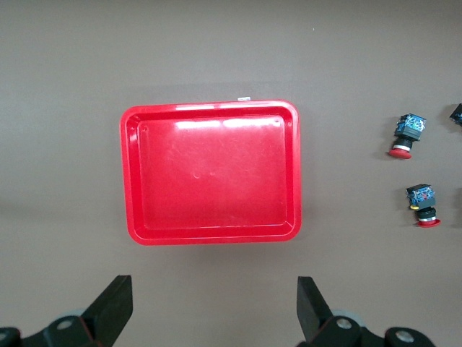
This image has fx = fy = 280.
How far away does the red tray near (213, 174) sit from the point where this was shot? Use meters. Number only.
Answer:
0.562
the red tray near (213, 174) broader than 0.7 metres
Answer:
No.
